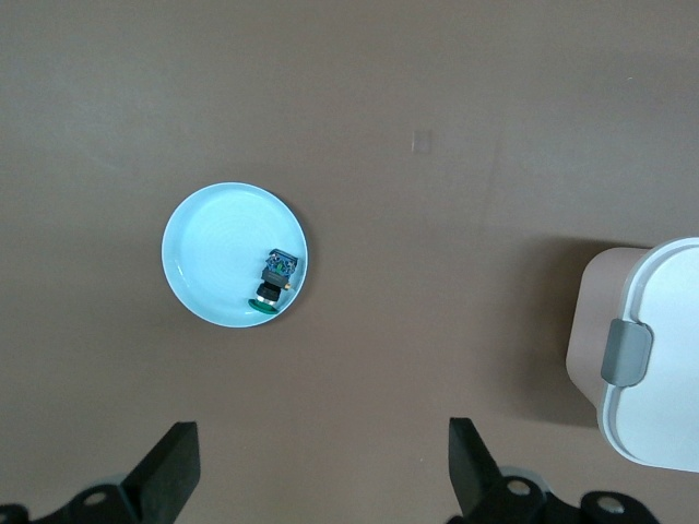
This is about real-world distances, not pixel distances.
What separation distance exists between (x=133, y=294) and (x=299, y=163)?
0.28 metres

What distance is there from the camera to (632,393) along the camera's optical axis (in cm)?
41.3

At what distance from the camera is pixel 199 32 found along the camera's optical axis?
506mm

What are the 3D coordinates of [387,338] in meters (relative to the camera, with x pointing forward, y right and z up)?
(0.561, 0.045, -0.096)

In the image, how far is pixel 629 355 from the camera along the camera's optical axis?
407 mm

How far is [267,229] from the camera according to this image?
53.8 centimetres

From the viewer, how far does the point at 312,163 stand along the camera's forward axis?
1.729ft

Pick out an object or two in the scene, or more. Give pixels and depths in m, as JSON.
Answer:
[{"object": "light blue plate", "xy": [220, 251], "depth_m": 0.544}, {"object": "small green-capped switch", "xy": [275, 286], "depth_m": 0.529}]

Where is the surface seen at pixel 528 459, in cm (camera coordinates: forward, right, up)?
(58.4, 24.3, -26.8)

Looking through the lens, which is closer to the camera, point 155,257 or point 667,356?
point 667,356

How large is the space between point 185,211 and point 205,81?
6.34 inches

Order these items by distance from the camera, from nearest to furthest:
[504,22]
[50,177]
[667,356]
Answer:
[667,356], [504,22], [50,177]

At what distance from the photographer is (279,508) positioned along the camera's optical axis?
60.3 cm

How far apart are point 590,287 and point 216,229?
1.520ft

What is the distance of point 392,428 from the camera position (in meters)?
0.58

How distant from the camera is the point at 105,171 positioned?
1.750 ft

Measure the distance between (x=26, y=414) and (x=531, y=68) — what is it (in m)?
0.81

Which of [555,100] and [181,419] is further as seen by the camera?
[181,419]
